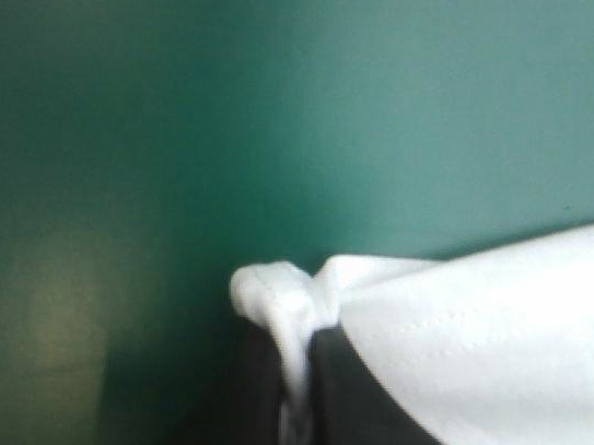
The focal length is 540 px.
[INFO] pixel (153, 33) depth (from camera): 127 millimeters
[INFO] pixel (85, 191) depth (from camera): 127 millimeters
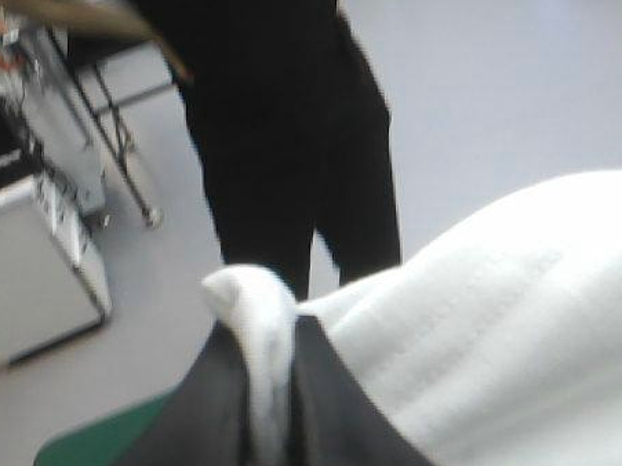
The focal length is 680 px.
[INFO] pixel (592, 104) depth (from camera): 2647 millimeters
[INFO] pixel (61, 388) depth (from camera): 2308 millimeters
